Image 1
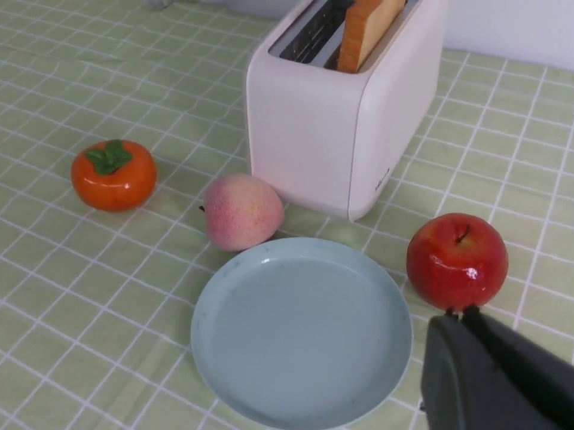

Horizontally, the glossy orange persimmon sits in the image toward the left.
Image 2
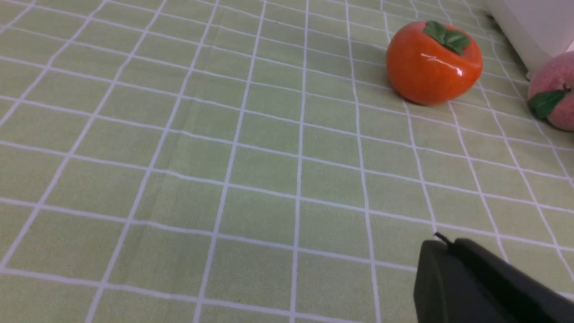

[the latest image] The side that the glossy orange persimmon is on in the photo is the right.
